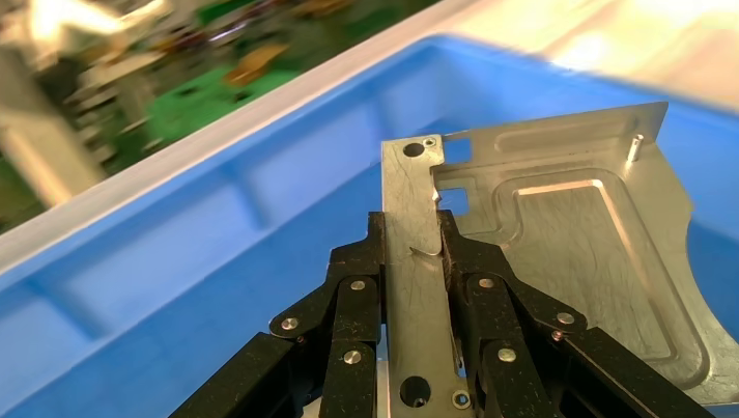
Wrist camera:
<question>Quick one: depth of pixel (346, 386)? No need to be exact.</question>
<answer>88 mm</answer>
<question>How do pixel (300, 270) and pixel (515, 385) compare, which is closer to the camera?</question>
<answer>pixel (515, 385)</answer>
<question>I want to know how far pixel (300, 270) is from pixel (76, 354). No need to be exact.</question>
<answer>146 mm</answer>
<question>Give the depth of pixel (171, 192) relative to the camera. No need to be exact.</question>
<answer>267 mm</answer>
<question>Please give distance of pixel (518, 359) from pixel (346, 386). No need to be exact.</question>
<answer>36 mm</answer>
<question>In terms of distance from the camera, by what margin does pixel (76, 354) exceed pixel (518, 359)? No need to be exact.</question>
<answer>190 mm</answer>
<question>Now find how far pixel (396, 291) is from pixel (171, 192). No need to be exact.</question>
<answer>185 mm</answer>
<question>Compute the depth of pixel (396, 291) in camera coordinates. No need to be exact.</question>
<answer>138 mm</answer>
